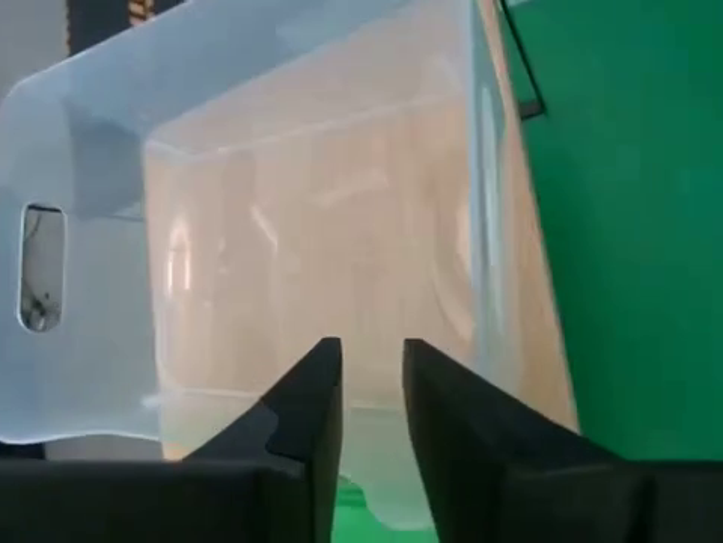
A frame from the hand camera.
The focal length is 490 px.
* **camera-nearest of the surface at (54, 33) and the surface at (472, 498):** The surface at (472, 498).
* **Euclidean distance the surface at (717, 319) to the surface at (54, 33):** 234 cm.
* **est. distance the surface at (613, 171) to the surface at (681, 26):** 9 cm.
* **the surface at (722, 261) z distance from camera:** 27 cm.
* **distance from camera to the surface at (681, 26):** 29 cm.
